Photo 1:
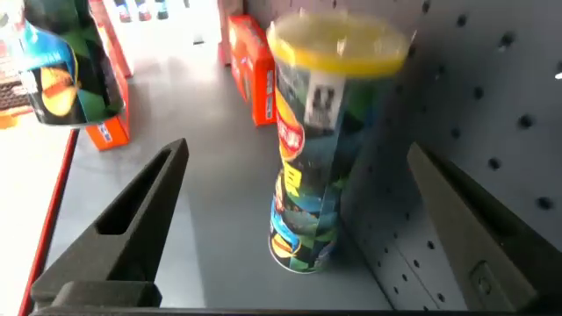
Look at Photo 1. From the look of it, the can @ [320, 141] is 16.1 centimetres from the camera.
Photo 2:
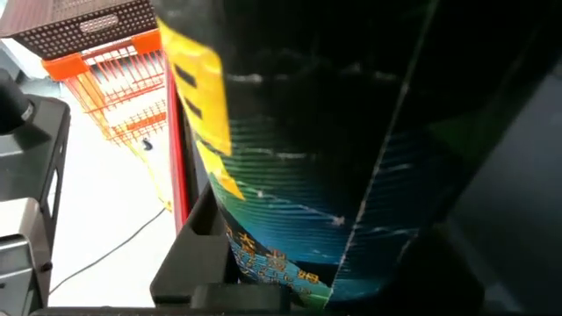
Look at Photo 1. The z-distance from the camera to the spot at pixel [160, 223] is 9.2 centimetres.
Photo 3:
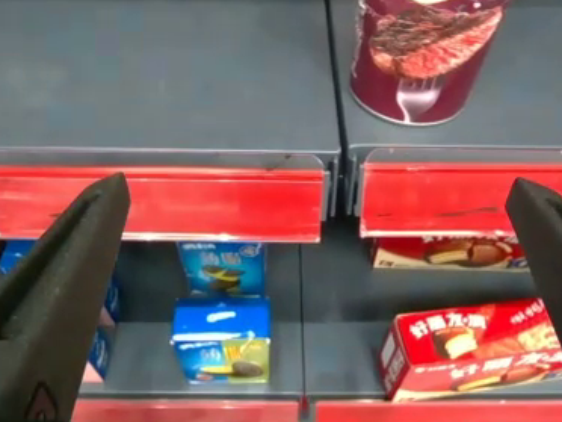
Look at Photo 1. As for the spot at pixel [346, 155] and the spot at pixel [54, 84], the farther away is the spot at pixel [54, 84].
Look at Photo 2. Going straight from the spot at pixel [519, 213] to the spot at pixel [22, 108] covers 55.8 centimetres.
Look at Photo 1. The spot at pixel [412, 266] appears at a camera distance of 21.7 centimetres.
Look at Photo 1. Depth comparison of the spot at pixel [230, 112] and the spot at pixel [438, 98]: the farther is the spot at pixel [230, 112].
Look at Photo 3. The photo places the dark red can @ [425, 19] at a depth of 20.5 centimetres.
